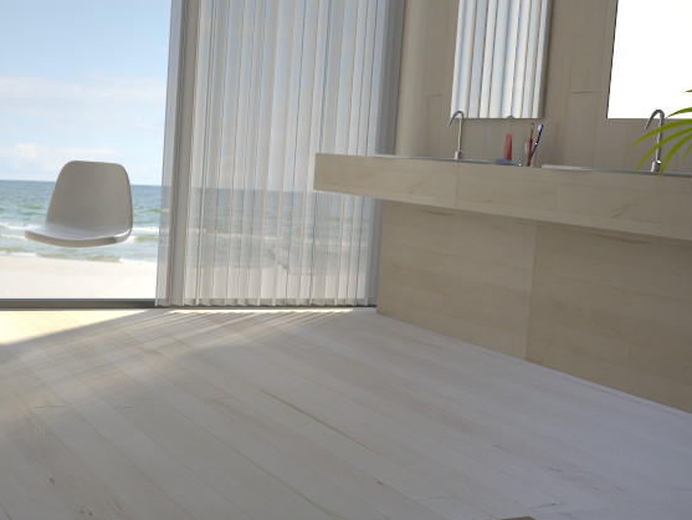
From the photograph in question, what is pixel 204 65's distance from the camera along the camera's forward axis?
499 centimetres

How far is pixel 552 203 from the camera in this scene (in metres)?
3.69

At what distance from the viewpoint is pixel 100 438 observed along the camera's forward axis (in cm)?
284

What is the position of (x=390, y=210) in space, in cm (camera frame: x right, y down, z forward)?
(22, -24, 538)

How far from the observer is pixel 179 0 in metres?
4.90

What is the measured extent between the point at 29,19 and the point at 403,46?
1016 centimetres

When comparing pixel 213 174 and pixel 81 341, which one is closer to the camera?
pixel 81 341

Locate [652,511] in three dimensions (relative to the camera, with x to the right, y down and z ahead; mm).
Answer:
(711, 583, 2559)

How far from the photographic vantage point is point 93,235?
4476 mm

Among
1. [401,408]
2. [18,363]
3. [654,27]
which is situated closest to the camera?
[401,408]

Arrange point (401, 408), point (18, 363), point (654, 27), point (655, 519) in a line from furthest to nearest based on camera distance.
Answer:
point (654, 27) → point (18, 363) → point (401, 408) → point (655, 519)

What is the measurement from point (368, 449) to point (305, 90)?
270 cm

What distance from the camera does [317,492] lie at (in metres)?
2.53

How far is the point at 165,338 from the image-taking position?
4.36 m

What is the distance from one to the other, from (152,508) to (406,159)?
2455 mm

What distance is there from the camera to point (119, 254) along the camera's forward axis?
15127 mm

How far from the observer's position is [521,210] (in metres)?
3.84

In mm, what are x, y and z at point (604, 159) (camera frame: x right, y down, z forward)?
(995, -385, 4247)

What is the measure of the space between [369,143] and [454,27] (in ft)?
2.34

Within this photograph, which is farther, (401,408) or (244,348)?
(244,348)

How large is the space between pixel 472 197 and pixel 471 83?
3.50 ft

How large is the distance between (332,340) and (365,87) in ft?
4.72
